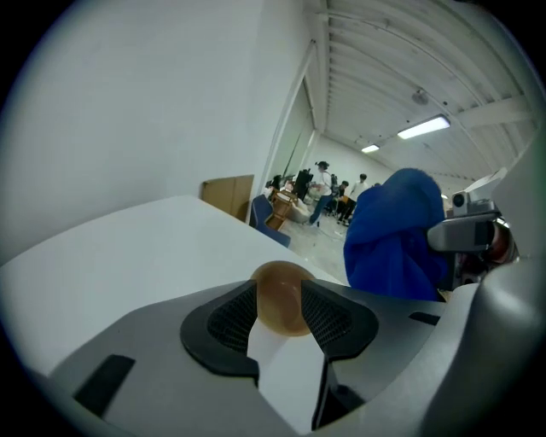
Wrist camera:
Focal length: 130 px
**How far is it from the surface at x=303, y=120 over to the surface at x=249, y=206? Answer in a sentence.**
They're about 2431 millimeters apart.

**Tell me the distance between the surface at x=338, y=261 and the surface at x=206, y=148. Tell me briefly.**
Around 2503 millimeters, point to point.

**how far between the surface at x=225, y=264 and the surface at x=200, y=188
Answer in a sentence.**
That's roughly 602 millimeters.

